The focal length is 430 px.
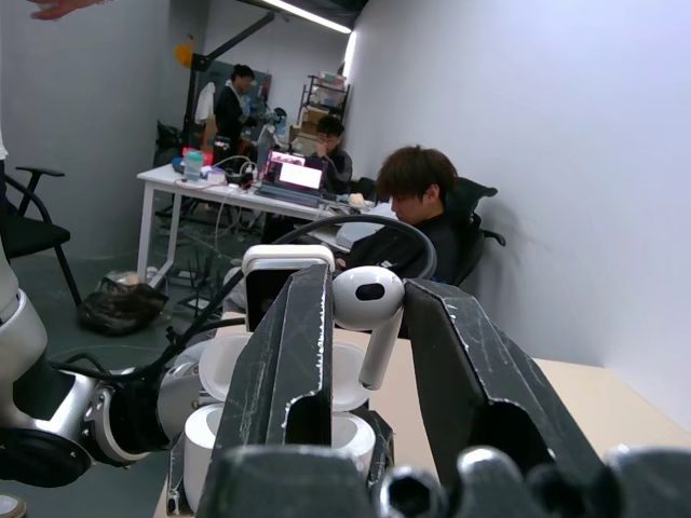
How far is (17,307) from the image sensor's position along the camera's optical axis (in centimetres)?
26.6

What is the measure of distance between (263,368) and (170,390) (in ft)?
0.924

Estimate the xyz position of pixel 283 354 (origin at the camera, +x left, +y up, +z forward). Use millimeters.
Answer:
(8, -15, 65)

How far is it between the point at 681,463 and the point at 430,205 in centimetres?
120.0

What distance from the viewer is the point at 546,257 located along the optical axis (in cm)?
106.5

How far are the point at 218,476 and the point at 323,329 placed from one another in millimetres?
28

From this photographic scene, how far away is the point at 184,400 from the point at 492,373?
28.7 cm

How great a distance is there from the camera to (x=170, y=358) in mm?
324

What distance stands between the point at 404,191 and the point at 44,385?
103.1 centimetres

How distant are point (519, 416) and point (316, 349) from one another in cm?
3.1

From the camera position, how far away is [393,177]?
3.962 ft

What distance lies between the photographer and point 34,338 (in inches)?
10.89

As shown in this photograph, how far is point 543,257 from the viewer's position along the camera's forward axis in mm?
1079

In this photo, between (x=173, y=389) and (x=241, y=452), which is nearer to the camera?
(x=241, y=452)

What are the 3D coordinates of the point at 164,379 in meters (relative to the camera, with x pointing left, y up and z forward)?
(0.129, -0.090, 0.314)

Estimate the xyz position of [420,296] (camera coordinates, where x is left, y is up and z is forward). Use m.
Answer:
(-0.018, -0.008, 0.092)

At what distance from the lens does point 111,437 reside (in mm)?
312

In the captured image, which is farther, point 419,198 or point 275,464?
point 419,198

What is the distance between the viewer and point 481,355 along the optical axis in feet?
0.218

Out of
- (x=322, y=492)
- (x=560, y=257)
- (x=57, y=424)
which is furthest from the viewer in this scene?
(x=560, y=257)

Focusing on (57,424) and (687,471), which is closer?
(687,471)

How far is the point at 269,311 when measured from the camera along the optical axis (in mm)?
77

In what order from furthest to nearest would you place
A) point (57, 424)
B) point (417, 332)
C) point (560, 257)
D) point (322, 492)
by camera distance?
point (560, 257) → point (57, 424) → point (417, 332) → point (322, 492)
